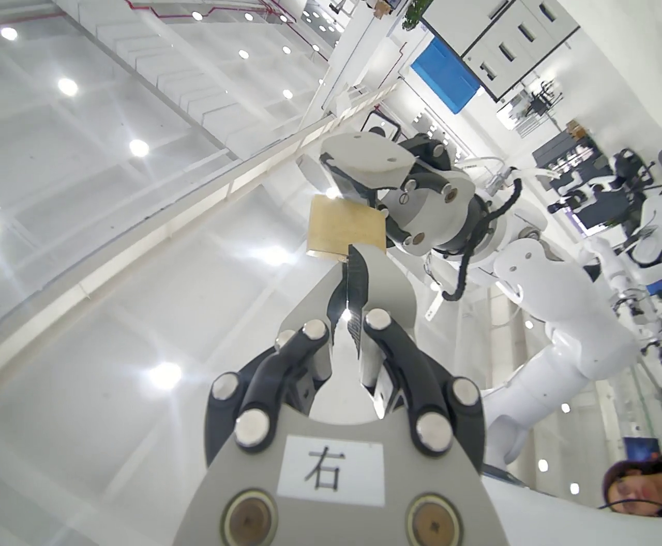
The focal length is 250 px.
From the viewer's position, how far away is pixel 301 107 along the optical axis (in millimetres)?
6631

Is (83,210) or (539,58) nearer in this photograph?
(539,58)

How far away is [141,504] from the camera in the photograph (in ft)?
6.85

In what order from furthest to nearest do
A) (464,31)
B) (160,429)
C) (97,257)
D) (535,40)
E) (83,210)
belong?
(83,210) > (97,257) > (160,429) > (464,31) > (535,40)

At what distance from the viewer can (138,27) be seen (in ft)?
15.61

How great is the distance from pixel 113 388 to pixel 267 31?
8805 mm

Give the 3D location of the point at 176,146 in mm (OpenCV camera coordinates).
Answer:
(-3118, -2165, 4630)

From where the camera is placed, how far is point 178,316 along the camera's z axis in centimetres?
353.5

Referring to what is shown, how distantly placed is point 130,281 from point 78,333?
3.063 feet

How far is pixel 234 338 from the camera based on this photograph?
3.77 meters

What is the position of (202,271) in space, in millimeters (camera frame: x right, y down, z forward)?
(-2251, 237, 4073)

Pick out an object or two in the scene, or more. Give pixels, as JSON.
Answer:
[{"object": "lock", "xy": [346, 232]}]

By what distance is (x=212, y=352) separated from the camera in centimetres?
349.8

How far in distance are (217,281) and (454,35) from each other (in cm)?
418.8

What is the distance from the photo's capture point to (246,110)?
5.59 meters

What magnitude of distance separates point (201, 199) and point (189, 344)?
2.39 meters

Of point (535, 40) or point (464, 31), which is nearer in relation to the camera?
point (535, 40)

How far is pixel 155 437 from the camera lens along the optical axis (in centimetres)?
246.6
